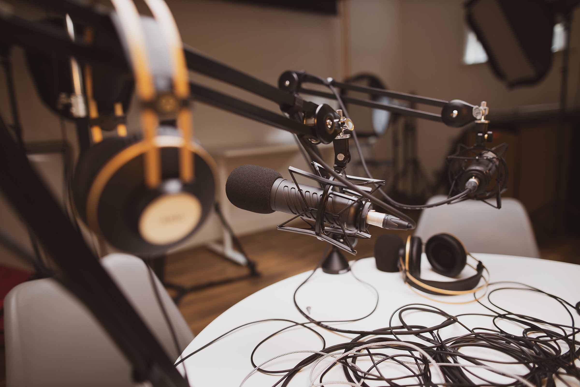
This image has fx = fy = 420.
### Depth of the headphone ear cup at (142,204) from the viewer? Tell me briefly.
Approximately 0.346 meters.

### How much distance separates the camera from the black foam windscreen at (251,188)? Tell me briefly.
Maybe 0.527 meters.

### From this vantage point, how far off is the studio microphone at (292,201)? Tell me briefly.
I'd say 0.503 meters.

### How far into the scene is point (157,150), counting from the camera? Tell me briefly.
Its depth is about 0.337 meters.

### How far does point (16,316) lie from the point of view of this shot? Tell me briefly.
Roughly 0.640 meters.

